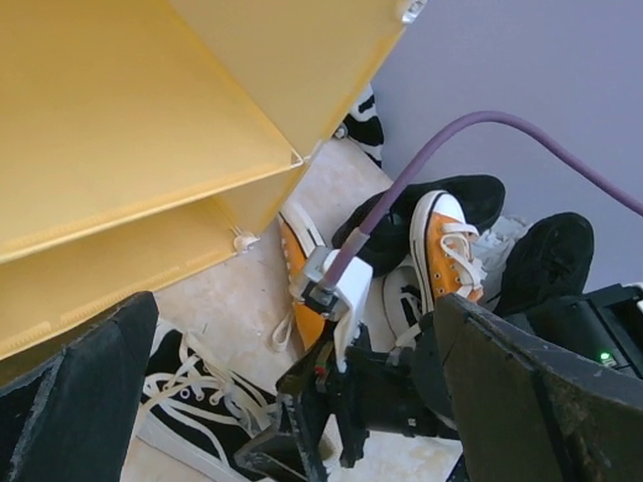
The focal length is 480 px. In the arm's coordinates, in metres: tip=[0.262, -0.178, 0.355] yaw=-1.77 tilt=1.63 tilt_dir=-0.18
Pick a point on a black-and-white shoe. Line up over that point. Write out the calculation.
Black-and-white shoe: at (205, 409)
Where the gripper would land: (166, 480)
Gap right in the picture ≈ 0.039 m
Gap up in the picture ≈ 0.095 m
Picture right, in the arm's axes = (cos(yaw), sin(yaw)) = (cos(-1.77), sin(-1.77)) = (-0.198, -0.980)
Picture up, in the arm's axes = (-sin(yaw), cos(yaw)) = (0.980, -0.198)
Move = gap right × picture right + gap up × picture up = 0.039 × (-0.198, -0.980) + 0.095 × (0.980, -0.198) = (0.085, -0.057) m
Goal = tip + move = (0.262, -0.178) + (0.085, -0.057) = (0.347, -0.235) m
Length of the move = √(0.085² + (-0.057)²) = 0.102 m
Already lined up (within 0.02 m)? 0.102 ≥ 0.02, so no
